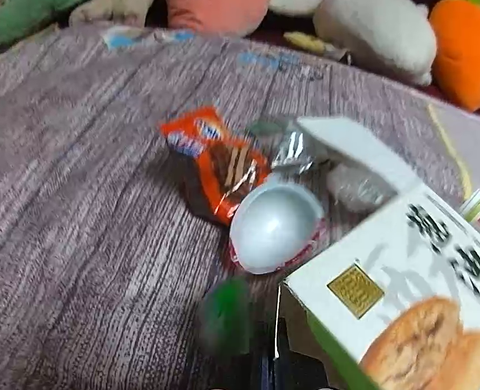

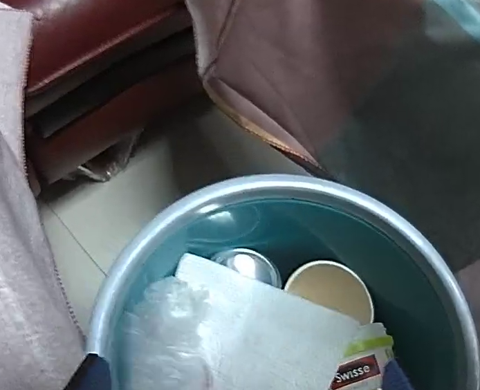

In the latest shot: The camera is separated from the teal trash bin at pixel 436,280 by twenty-five centimetres.
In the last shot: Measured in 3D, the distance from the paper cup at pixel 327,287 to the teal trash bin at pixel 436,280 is eight centimetres.
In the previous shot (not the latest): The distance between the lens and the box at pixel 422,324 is nine centimetres.
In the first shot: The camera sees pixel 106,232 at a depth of twenty-three centimetres.
